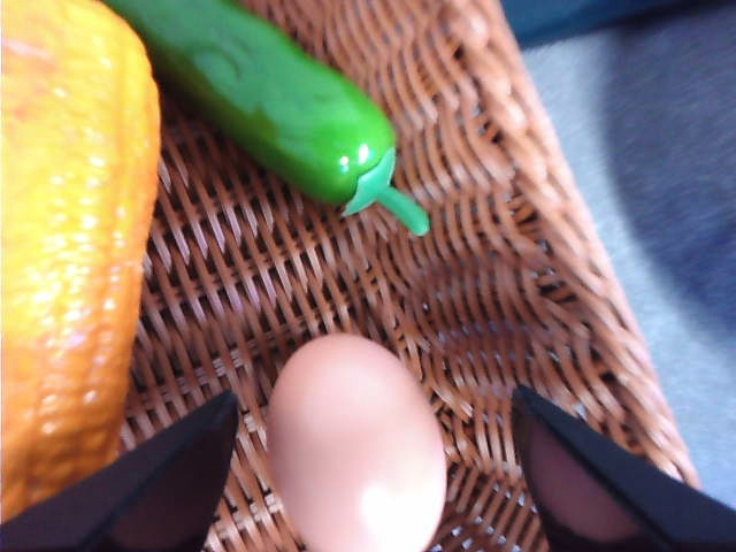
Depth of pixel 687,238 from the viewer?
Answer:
Along the camera's viewing axis, pixel 687,238 is 20.7 cm out.
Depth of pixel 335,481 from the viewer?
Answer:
Along the camera's viewing axis, pixel 335,481 is 12.3 cm out.
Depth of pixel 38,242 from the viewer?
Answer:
Along the camera's viewing axis, pixel 38,242 is 10.5 cm out.
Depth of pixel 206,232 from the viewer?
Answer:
Along the camera's viewing axis, pixel 206,232 is 15.9 cm out.
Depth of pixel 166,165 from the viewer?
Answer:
Along the camera's viewing axis, pixel 166,165 is 15.6 cm out.
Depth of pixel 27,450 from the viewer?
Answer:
Along the camera's viewing axis, pixel 27,450 is 10.2 cm out.
